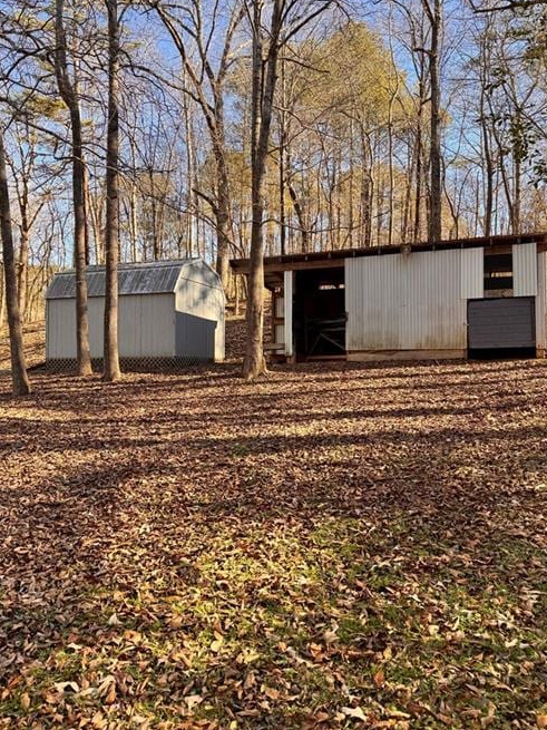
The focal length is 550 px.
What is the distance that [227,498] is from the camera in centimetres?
479

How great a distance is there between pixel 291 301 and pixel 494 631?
12.5 m

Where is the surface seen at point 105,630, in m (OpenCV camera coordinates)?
(-0.89, 1.39, 2.95)

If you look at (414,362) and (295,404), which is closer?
(295,404)

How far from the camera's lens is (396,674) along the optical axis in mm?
2538

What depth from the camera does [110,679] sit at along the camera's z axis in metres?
2.57

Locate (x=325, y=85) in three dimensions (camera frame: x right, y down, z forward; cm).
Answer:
(199, -1061, 2031)

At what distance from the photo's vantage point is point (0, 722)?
2.36m

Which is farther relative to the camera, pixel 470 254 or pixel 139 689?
pixel 470 254

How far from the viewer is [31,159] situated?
6.58 meters

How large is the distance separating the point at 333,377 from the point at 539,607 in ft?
28.8

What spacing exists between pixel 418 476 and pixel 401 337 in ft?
30.7

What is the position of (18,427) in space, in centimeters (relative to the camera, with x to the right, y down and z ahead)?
(-363, 88, 785)

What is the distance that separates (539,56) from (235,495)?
5.65m

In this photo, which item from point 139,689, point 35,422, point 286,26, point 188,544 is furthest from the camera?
point 286,26

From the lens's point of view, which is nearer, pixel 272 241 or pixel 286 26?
pixel 286 26

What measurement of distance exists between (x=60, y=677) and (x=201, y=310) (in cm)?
1627

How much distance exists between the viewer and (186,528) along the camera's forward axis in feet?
13.8

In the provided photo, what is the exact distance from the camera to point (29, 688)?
100 inches

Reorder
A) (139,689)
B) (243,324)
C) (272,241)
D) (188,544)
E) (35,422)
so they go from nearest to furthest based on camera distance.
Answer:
(139,689) < (188,544) < (35,422) < (243,324) < (272,241)

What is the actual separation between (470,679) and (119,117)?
6393mm

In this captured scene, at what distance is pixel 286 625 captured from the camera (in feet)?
9.68

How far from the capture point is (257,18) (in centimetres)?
1146
